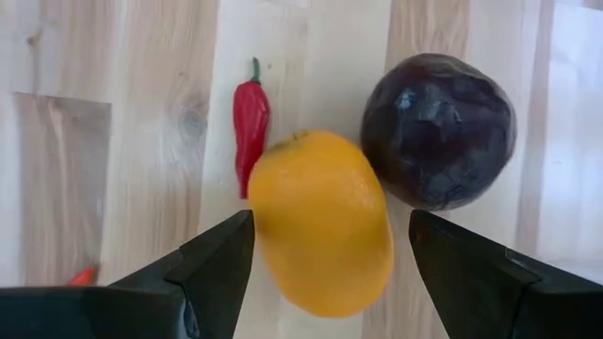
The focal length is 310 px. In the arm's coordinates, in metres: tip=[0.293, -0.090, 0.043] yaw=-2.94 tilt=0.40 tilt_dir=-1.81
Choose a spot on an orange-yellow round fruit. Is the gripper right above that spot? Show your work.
Orange-yellow round fruit: at (320, 221)
Spot straight below the gripper: (332, 225)
Gap right in the image ≈ -0.005 m
Gap up in the image ≈ 0.002 m
Image right, in the arm's axes = (cos(yaw), sin(yaw)) = (cos(-2.94), sin(-2.94)) = (-0.980, -0.200)
Image up, in the arm's axes = (-sin(yaw), cos(yaw)) = (0.200, -0.980)
Move = gap right × image right + gap up × image up = -0.005 × (-0.980, -0.200) + 0.002 × (0.200, -0.980) = (0.005, -0.001) m
Goal = tip + move = (0.293, -0.090) + (0.005, -0.001) = (0.298, -0.091) m
Distance to move = √(0.005² + (-0.001)²) = 0.005 m
Lined up (within 0.02 m)? 0.005 < 0.02, so yes
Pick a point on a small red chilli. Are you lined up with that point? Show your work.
Small red chilli: at (251, 122)
Spot straight below the gripper: (332, 225)
Gap right in the image ≈ -0.029 m
Gap up in the image ≈ 0.044 m
Image right, in the arm's axes = (cos(yaw), sin(yaw)) = (cos(-2.94), sin(-2.94)) = (-0.980, -0.200)
Image up, in the arm's axes = (-sin(yaw), cos(yaw)) = (0.200, -0.980)
Move = gap right × image right + gap up × image up = -0.029 × (-0.980, -0.200) + 0.044 × (0.200, -0.980) = (0.037, -0.037) m
Goal = tip + move = (0.293, -0.090) + (0.037, -0.037) = (0.330, -0.127) m
Distance to move = √(0.037² + (-0.037)²) = 0.052 m
Lined up (within 0.02 m)? 0.052 ≥ 0.02, so no
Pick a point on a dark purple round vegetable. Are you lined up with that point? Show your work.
Dark purple round vegetable: at (438, 127)
Spot straight below the gripper: (332, 225)
Gap right in the image ≈ 0.039 m
Gap up in the image ≈ 0.036 m
Image right, in the arm's axes = (cos(yaw), sin(yaw)) = (cos(-2.94), sin(-2.94)) = (-0.980, -0.200)
Image up, in the arm's axes = (-sin(yaw), cos(yaw)) = (0.200, -0.980)
Move = gap right × image right + gap up × image up = 0.039 × (-0.980, -0.200) + 0.036 × (0.200, -0.980) = (-0.031, -0.043) m
Goal = tip + move = (0.293, -0.090) + (-0.031, -0.043) = (0.262, -0.133) m
Distance to move = √((-0.031)² + (-0.043)²) = 0.053 m
Lined up (within 0.02 m)? 0.053 ≥ 0.02, so no
